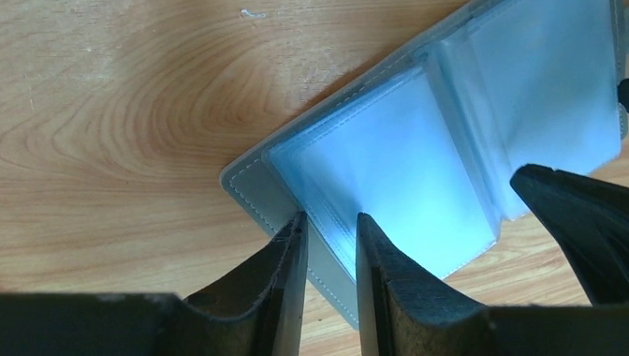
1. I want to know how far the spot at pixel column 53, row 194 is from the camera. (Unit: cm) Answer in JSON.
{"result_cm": 12.6}
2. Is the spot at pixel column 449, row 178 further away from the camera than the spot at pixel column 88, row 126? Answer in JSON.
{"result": true}
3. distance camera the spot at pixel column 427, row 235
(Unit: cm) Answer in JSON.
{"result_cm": 16.7}
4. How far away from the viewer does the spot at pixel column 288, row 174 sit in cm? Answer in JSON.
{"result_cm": 14.0}
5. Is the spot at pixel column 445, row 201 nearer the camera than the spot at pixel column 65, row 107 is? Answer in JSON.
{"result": false}
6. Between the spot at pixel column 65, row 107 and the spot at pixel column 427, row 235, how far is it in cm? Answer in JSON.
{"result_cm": 13.5}
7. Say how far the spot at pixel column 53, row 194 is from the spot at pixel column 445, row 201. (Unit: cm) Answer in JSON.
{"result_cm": 13.6}
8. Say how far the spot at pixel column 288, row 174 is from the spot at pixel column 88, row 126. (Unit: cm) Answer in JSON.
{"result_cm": 6.2}
